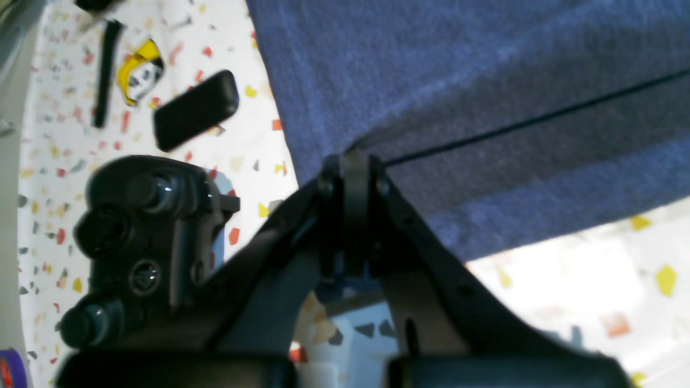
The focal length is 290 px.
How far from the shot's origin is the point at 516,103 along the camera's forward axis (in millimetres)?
125

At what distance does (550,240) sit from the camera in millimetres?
114

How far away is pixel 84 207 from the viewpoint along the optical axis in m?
0.25

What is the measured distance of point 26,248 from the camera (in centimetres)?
28.0

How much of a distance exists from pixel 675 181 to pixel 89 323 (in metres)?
0.25

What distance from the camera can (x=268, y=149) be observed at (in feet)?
0.58

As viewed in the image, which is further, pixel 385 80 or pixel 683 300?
pixel 385 80

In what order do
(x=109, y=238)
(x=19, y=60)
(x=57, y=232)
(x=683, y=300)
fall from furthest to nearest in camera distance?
(x=19, y=60) > (x=57, y=232) > (x=109, y=238) > (x=683, y=300)

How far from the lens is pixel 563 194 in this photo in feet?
0.38

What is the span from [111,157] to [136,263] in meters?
0.15

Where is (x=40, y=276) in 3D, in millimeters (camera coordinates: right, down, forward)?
(-282, 72, 260)

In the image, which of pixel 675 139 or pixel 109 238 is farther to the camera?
pixel 109 238

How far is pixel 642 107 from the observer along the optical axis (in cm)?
10.8

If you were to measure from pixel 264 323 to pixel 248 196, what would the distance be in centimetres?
12.0

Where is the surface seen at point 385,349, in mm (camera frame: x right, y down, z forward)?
(16, 69, 133)

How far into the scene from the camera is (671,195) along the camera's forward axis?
10.2 cm

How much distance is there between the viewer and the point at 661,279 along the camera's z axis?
0.10 m

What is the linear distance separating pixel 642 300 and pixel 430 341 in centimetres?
9.2

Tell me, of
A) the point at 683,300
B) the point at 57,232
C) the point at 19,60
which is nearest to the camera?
the point at 683,300

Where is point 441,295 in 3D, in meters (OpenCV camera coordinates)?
(0.019, 0.021, 0.062)

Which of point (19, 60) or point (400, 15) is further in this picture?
point (19, 60)

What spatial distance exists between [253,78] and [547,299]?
0.656 feet

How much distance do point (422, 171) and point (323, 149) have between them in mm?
56
